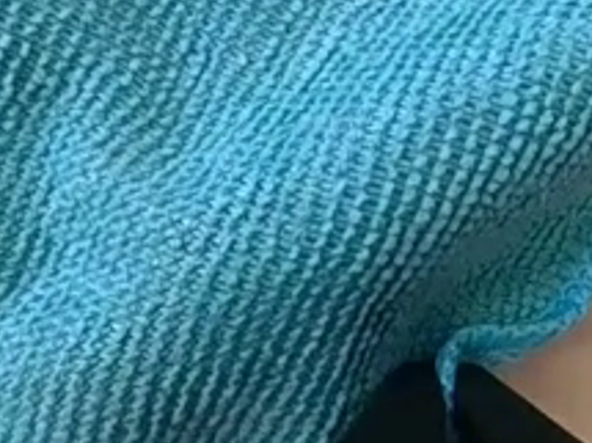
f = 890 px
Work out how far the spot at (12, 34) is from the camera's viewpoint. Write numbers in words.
nine centimetres

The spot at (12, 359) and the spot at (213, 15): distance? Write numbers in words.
four centimetres

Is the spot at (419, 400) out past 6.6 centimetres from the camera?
yes

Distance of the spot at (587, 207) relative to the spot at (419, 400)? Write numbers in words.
three centimetres

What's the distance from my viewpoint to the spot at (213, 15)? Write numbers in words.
ten centimetres

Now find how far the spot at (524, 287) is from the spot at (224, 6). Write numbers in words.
five centimetres

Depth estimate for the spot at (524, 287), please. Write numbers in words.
ten centimetres

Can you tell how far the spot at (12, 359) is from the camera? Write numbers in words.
nine centimetres

